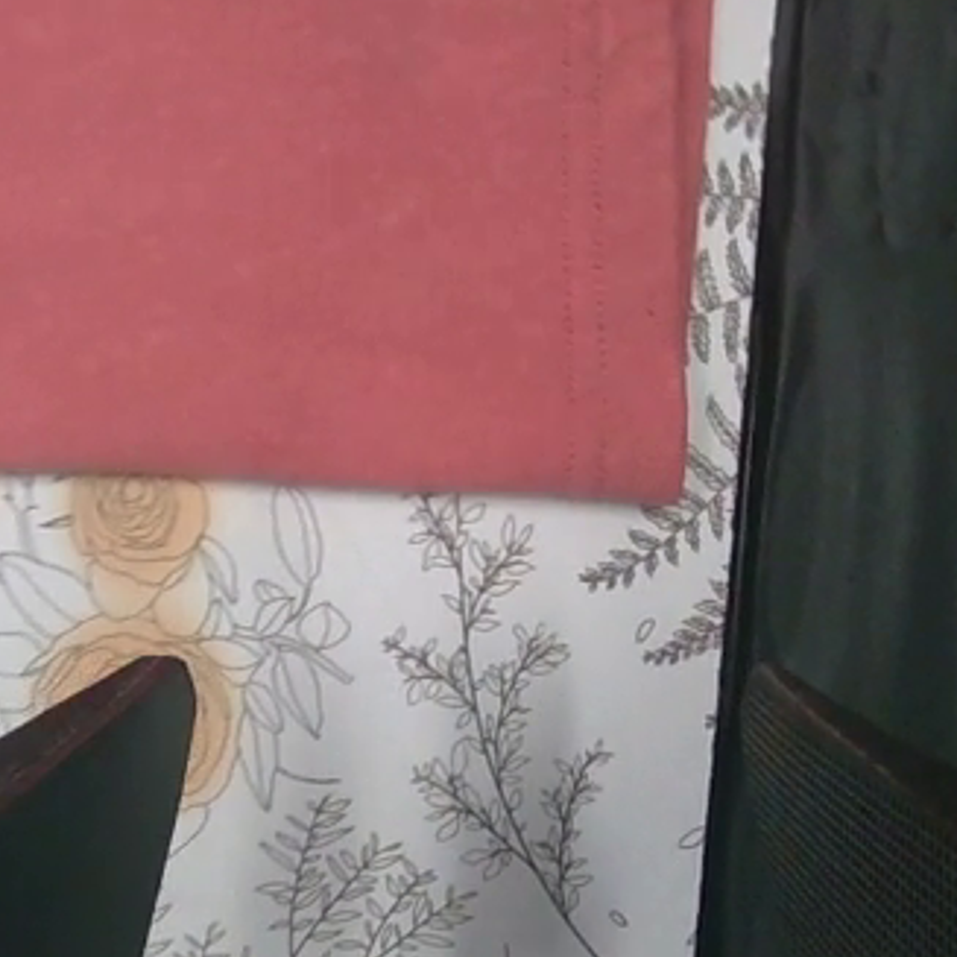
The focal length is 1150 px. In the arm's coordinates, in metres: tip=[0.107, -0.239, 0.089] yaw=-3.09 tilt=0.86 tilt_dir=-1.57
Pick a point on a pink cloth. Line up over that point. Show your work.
Pink cloth: pixel (194, 156)
Going straight down, the gripper lands at: (440, 633)
Error right in the picture ≈ -0.046 m
Error up in the picture ≈ 0.090 m
Picture right, in the arm's axes = (cos(yaw), sin(yaw)) = (cos(-3.09), sin(-3.09)) = (-0.999, -0.052)
Picture up, in the arm's axes = (-sin(yaw), cos(yaw)) = (0.052, -0.999)
Move = error right * picture right + error up * picture up = -0.046 * (-0.999, -0.052) + 0.090 * (0.052, -0.999) = (0.051, -0.088) m
New position = tip + move = (0.107, -0.239) + (0.051, -0.088) = (0.158, -0.327) m
Distance to move = sqrt(0.051^2 + (-0.088)^2) = 0.102 m
Already lined up (within 0.02 m)? 0.102 >= 0.02, so no
